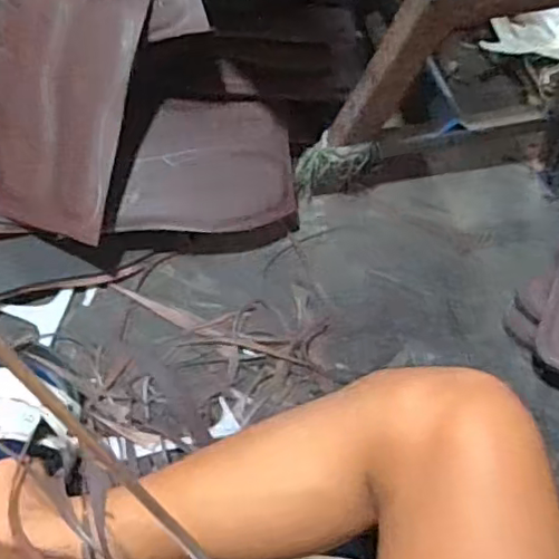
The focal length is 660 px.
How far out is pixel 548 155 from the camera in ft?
2.804

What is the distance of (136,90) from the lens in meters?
0.709

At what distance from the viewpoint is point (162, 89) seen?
0.726m

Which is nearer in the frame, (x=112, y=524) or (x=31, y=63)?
(x=112, y=524)

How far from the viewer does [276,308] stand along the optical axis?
74.3 cm

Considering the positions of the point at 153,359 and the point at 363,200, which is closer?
the point at 153,359

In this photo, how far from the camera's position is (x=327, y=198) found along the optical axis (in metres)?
0.830

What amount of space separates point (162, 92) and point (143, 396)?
0.335 meters

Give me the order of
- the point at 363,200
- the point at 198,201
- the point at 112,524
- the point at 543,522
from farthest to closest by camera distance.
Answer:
the point at 363,200
the point at 198,201
the point at 112,524
the point at 543,522

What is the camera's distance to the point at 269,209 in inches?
29.53

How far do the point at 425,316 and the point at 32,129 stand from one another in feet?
1.569

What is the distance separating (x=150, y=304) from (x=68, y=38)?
29.8 cm

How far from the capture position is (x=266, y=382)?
700 mm

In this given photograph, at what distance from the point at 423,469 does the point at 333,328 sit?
1.069ft

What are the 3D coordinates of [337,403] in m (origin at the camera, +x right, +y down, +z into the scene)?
(0.038, 0.085, 0.469)

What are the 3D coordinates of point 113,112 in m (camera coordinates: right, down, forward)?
(-0.170, -0.171, 0.654)

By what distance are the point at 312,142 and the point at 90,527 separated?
49.0cm

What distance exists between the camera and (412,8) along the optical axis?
0.614 metres

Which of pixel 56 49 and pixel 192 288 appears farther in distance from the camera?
pixel 192 288

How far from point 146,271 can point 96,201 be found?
119mm

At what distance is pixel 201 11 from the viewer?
2.117 ft

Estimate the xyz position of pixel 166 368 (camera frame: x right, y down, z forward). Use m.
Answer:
(-0.121, 0.094, 0.695)

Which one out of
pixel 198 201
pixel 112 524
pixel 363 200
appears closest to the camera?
pixel 112 524
